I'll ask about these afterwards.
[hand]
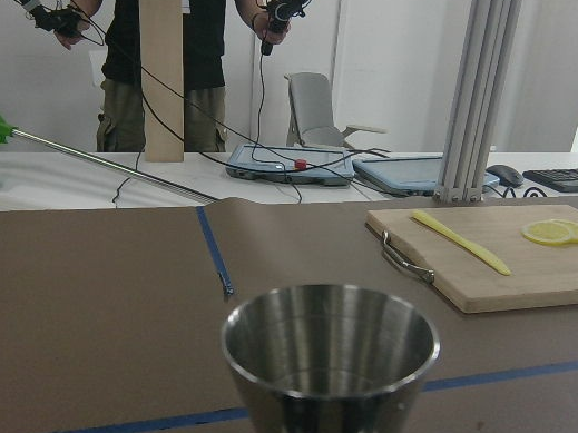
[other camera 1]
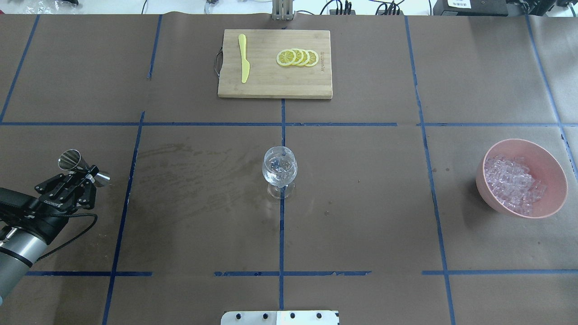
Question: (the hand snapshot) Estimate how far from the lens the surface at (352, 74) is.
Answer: The surface at (352, 74) sits about 2.71 m away.

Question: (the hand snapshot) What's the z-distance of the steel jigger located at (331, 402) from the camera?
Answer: The depth is 0.16 m.

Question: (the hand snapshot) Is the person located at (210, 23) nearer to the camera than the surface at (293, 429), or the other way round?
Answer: The surface at (293, 429) is nearer.

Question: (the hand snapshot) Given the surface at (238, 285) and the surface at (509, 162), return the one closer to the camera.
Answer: The surface at (238, 285) sits closer.

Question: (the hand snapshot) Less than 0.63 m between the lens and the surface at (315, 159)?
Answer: No

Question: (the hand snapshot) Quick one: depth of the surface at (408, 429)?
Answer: Looks like 0.34 m.

